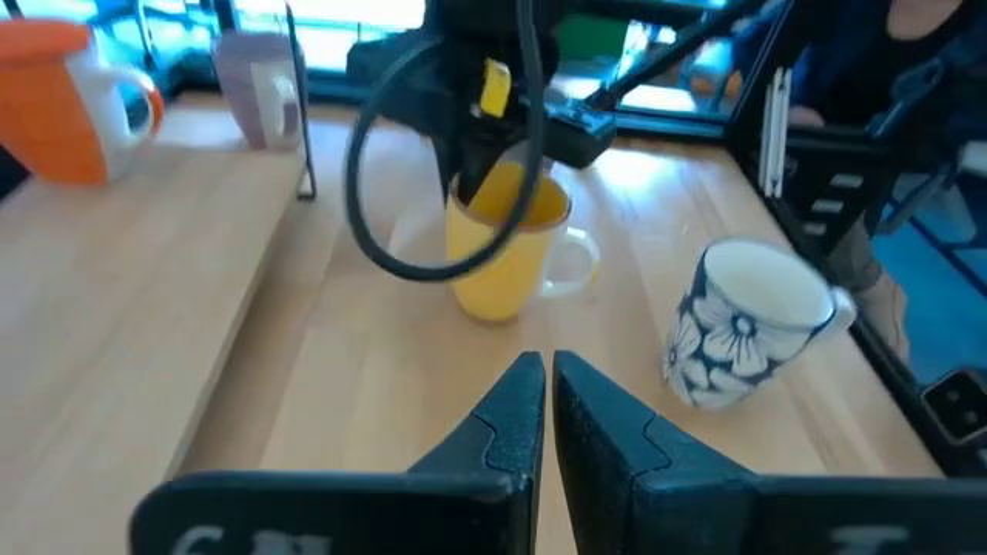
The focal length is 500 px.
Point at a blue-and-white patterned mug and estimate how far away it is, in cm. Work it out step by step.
Position in the image: (762, 307)
Endpoints: (665, 362), (810, 265)
Span in pixels = √((810 - 665)² + (362 - 265)²) = 174 px
Actual span ≈ 11.7 cm
Depth = focal length × actual span / span in pixels = 500 × 11.7 / 174 = 33.6 cm
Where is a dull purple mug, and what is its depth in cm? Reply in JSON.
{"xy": [252, 54], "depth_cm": 48.7}
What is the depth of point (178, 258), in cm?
35.4
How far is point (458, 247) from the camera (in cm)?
35.2
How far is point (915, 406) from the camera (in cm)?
38.8
